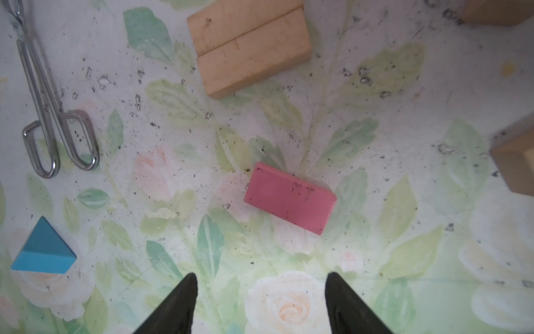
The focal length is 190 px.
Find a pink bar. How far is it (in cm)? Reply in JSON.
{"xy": [303, 203], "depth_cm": 12.9}
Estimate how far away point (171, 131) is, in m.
0.156
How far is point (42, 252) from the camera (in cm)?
17.7
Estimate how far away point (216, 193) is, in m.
0.157
